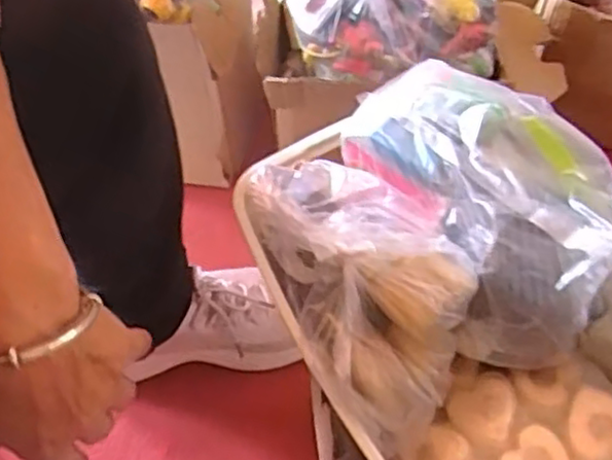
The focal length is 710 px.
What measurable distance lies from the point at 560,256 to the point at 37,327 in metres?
0.245

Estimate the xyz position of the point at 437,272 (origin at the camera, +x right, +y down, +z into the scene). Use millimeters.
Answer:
(68, 21, 368)

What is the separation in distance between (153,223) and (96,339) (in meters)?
0.297

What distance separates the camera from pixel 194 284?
62.9 centimetres

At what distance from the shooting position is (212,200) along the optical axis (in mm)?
814

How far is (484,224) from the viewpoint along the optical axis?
1.225 feet

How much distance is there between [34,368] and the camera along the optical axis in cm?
28.7

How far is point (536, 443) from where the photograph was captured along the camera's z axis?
1.215 ft

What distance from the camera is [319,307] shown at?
14.83 inches

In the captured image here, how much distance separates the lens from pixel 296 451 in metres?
0.663

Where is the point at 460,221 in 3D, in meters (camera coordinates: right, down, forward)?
(0.084, -0.005, 0.385)

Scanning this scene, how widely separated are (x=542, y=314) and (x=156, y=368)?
0.430m

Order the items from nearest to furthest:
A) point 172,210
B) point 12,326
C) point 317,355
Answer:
point 12,326 < point 317,355 < point 172,210

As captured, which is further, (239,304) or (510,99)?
(239,304)

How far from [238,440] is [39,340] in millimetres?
423

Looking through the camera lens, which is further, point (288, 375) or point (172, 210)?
point (288, 375)

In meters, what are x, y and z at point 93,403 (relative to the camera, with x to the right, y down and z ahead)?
(-0.096, 0.078, 0.328)

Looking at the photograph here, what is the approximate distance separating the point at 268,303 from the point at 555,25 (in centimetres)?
41.1

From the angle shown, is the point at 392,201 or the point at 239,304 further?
the point at 239,304

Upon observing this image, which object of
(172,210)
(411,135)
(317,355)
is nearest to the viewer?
(317,355)

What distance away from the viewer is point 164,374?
0.708 m

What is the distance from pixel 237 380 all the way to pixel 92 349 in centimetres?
39.9

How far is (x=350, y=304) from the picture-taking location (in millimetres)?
360
